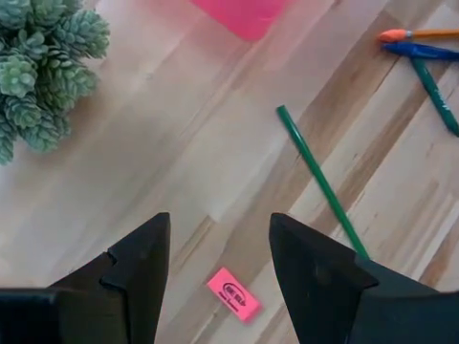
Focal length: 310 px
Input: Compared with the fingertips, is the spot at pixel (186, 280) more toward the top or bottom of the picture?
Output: bottom
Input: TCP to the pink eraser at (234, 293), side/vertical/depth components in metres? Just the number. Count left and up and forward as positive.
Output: -0.022, -0.133, 0.120
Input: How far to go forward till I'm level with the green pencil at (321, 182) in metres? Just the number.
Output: 0.171
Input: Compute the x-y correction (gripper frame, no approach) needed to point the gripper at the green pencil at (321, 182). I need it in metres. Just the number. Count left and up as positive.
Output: -0.104, -0.049
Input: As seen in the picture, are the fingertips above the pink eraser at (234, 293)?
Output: yes
